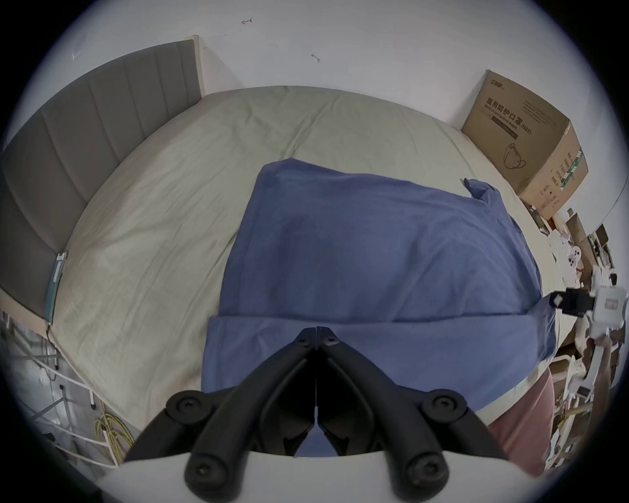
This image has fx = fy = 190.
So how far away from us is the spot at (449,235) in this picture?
Estimated at 9.7 inches.
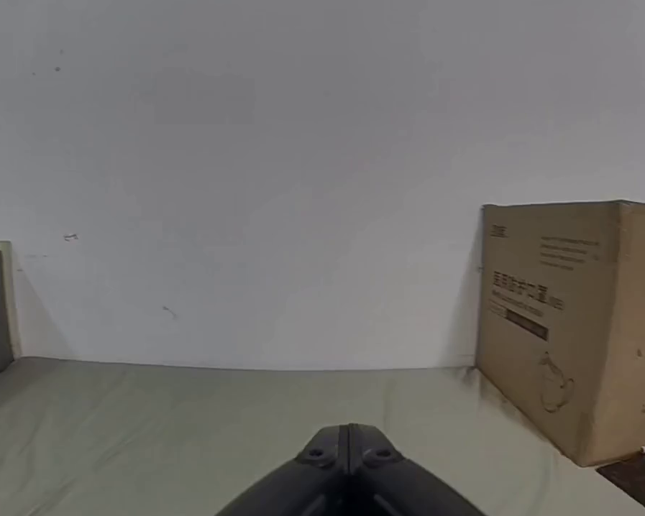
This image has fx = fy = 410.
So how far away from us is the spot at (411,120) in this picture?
Estimated at 44.0 inches.
